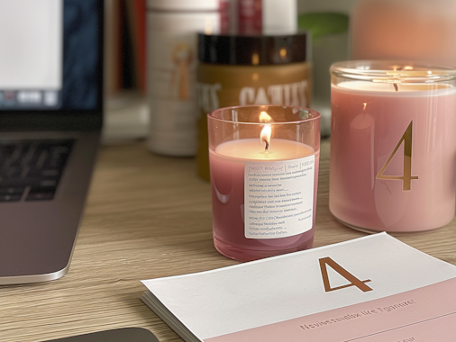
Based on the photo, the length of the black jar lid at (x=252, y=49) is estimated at 78 mm.
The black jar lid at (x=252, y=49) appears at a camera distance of 763 mm.
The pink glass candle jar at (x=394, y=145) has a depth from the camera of 668 mm.
